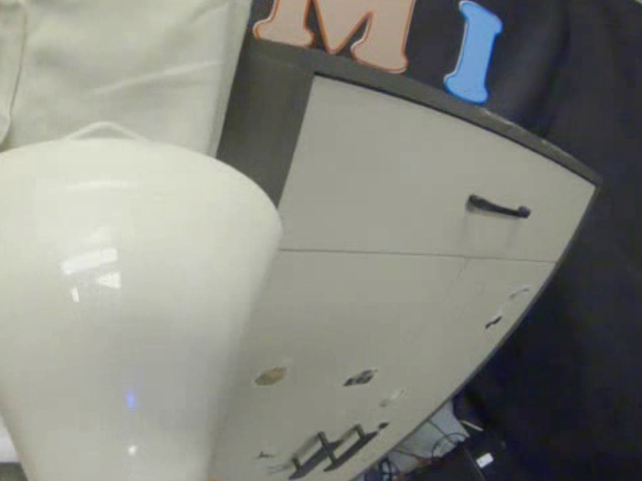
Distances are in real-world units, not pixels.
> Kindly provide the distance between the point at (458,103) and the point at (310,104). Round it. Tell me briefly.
roughly 0.14 m
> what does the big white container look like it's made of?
It looks like glossy plastic.
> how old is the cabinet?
Can't tell its age from a photo.
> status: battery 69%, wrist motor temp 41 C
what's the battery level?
Battery is at 69%.
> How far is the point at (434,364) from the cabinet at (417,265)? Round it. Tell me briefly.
0.28 m or so.
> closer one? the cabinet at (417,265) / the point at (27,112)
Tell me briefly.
The point at (27,112) is closer to the camera.
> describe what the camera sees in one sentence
A tilted view of a pale cabinet with dark trim and dark handles, with a large glossy white container in front on the left, decorative letters M and I on top, and dark fabric on the right.
